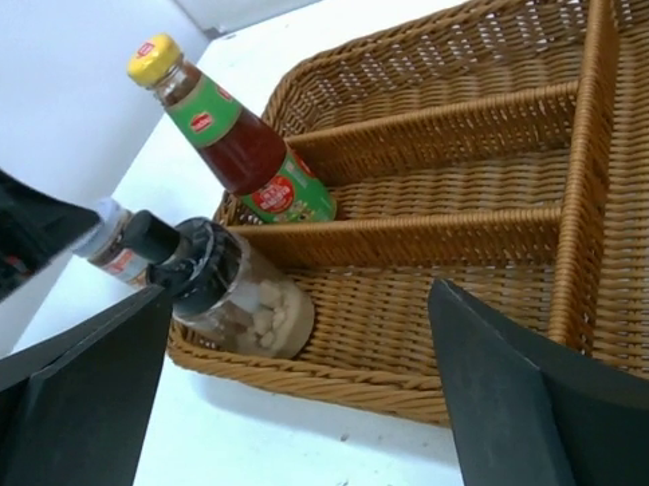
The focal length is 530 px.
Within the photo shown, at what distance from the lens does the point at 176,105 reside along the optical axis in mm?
313

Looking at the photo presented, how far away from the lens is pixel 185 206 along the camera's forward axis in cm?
59.6

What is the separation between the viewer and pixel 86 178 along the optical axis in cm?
77.9

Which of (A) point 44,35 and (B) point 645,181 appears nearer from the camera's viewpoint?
(B) point 645,181

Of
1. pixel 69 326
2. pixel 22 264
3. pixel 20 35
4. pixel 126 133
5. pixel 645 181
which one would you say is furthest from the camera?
pixel 126 133

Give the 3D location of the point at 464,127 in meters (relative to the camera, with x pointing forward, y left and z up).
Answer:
(0.341, -0.091, 0.075)

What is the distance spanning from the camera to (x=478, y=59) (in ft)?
1.32

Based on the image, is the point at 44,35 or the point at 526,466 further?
the point at 44,35

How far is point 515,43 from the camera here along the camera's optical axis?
38.2 centimetres

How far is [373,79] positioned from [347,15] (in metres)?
0.20

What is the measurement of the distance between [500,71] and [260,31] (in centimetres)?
45.3

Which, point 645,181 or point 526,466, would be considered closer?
point 526,466

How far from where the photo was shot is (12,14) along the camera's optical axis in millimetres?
687

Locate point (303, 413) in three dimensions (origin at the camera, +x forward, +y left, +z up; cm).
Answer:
(35.3, 1.4, -11.3)

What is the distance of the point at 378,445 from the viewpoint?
31.0cm

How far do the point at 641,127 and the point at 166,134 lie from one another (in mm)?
604

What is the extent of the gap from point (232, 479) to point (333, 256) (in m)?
0.17

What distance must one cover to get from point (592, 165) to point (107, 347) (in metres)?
0.25

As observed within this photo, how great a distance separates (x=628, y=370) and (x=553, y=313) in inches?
2.31

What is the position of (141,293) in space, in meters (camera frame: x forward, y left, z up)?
(0.134, 0.047, -0.013)

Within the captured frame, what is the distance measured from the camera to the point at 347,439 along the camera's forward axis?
12.71 inches

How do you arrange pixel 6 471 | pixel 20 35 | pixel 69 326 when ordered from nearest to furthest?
pixel 6 471 < pixel 69 326 < pixel 20 35

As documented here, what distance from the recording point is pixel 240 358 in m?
0.32
